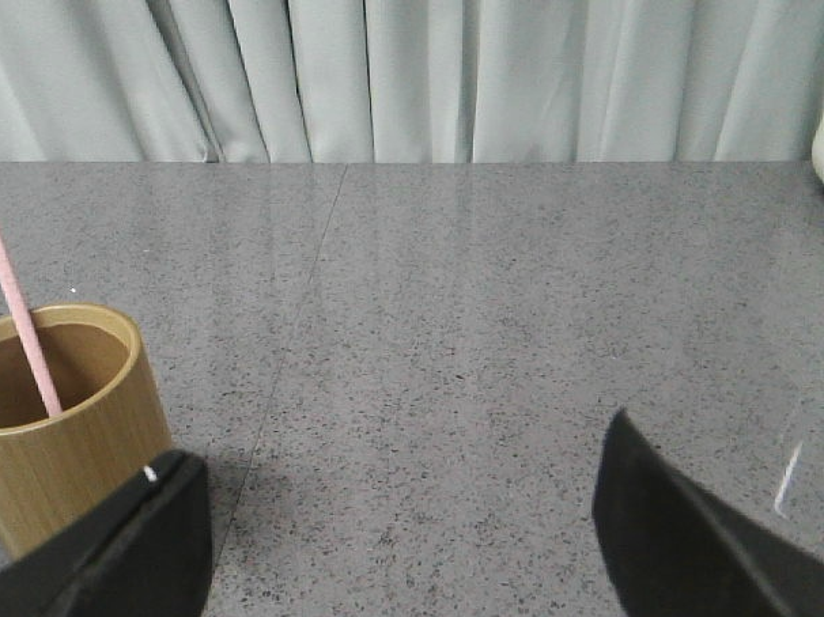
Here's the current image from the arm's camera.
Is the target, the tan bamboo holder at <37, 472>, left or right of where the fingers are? Left
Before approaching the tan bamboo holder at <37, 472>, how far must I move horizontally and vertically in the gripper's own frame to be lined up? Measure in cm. Left 13.2 centimetres, down 7.3 centimetres
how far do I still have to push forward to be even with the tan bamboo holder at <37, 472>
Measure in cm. 11.4 centimetres
